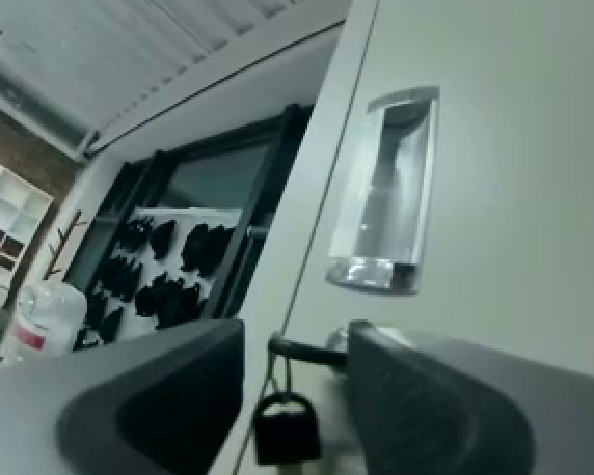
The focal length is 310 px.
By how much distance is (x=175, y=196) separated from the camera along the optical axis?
2335mm

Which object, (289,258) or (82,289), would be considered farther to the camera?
(82,289)

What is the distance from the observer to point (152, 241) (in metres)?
1.939

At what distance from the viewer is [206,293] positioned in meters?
1.478

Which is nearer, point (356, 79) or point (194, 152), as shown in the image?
point (356, 79)

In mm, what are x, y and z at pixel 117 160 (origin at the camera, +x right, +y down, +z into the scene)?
(-2114, -831, 3291)

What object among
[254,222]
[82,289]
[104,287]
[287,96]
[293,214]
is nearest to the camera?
[293,214]

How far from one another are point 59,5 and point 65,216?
2331 millimetres

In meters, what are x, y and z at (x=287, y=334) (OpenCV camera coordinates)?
(-0.004, 0.044, 0.143)

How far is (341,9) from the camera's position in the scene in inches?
41.47

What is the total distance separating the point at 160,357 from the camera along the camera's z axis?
0.263 feet

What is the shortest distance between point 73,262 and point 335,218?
371.6 cm

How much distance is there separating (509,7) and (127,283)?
2.337 meters

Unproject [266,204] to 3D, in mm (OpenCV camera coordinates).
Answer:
(-135, -147, 1404)

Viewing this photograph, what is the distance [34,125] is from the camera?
3.048 m

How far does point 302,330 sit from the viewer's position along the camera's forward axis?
0.457 ft

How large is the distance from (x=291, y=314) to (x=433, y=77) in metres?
0.143

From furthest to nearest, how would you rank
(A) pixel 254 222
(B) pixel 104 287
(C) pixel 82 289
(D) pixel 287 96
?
1. (C) pixel 82 289
2. (B) pixel 104 287
3. (D) pixel 287 96
4. (A) pixel 254 222

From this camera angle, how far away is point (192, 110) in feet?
6.335

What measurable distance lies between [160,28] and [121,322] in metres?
1.919

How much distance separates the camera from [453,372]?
75 millimetres

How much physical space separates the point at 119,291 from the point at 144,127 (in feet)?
4.506

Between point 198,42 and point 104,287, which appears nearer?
point 198,42
